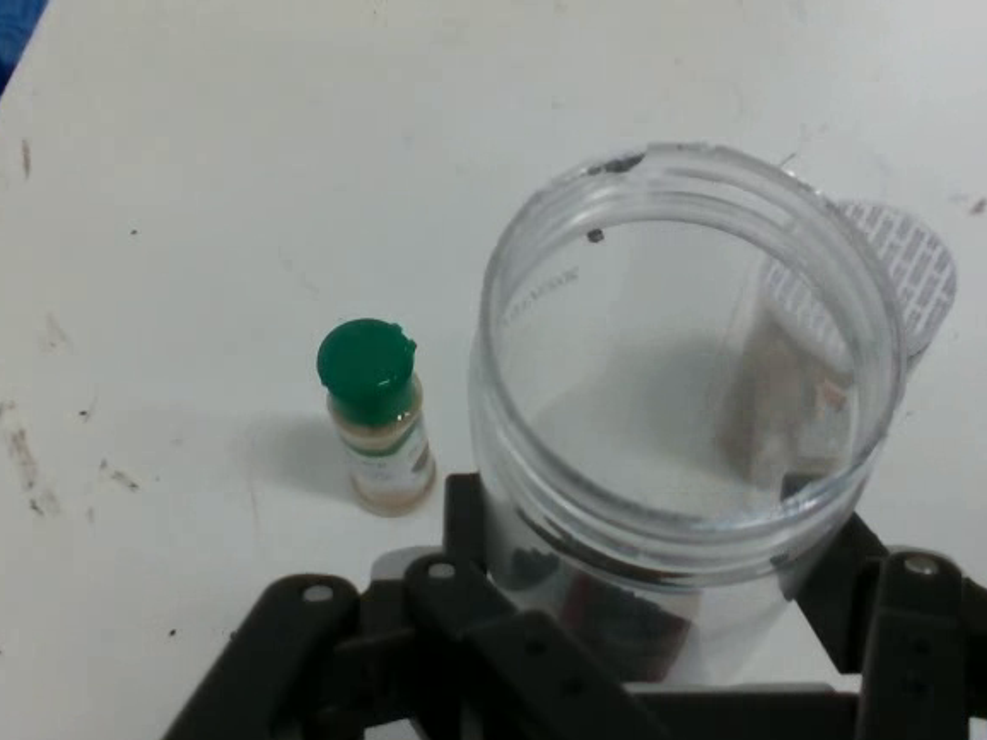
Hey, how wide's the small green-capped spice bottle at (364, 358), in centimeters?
Approximately 3.4 centimeters.
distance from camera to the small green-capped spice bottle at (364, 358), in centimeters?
Approximately 38.5 centimeters.
